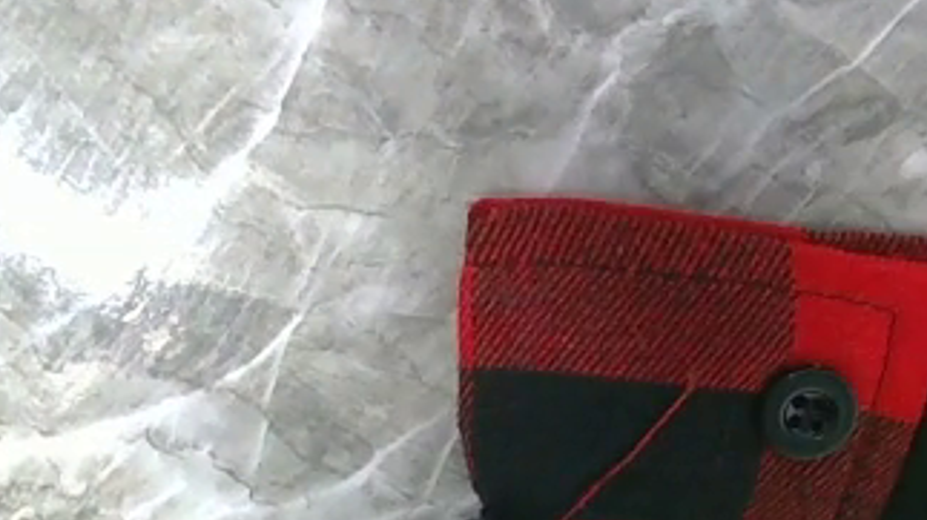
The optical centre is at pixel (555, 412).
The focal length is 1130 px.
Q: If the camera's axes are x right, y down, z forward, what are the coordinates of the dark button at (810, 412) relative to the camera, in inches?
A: [1.3, 0.0, 5.6]
